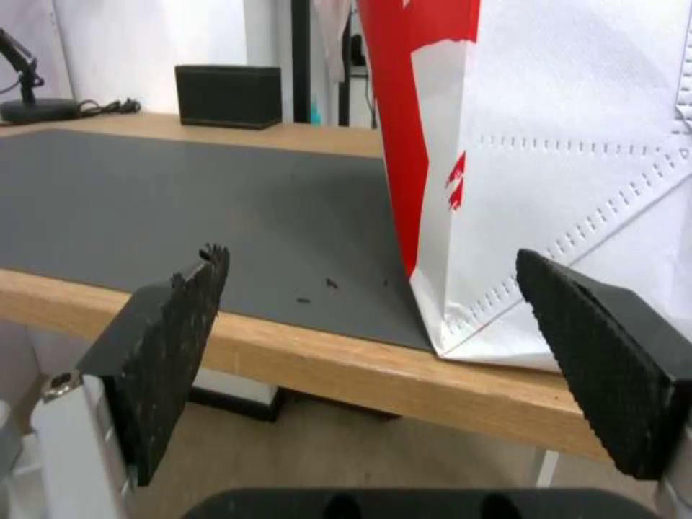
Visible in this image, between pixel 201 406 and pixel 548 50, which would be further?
pixel 201 406

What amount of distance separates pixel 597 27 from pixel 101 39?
1137 millimetres

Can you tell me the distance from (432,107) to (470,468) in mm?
1070

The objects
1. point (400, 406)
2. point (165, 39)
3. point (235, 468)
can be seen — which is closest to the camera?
point (400, 406)

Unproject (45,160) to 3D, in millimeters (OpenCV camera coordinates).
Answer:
(-463, -115, 530)

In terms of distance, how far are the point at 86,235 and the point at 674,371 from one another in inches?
16.73

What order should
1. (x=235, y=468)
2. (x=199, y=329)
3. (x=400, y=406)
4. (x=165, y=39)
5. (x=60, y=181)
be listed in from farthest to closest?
(x=235, y=468) > (x=165, y=39) > (x=60, y=181) > (x=400, y=406) > (x=199, y=329)

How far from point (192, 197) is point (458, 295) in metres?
0.342

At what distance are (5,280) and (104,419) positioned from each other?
0.322 m

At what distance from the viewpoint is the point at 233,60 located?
0.858 metres

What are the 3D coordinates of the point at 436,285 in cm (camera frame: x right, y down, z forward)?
(5.8, 1.2, 22.5)

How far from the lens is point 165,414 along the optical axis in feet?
0.287

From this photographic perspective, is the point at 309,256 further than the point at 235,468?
No

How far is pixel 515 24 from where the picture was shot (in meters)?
0.173

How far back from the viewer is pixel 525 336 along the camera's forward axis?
0.694ft

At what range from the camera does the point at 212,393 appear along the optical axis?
1.224m

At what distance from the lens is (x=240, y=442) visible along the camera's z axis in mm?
1139

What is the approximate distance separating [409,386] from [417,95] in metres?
0.135

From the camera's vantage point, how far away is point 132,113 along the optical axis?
92.1 cm

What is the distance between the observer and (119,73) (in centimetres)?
93.5

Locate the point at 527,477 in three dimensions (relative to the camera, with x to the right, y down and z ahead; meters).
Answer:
(0.540, 0.490, 1.039)

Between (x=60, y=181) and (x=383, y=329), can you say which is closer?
(x=383, y=329)

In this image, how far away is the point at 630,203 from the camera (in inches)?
6.92
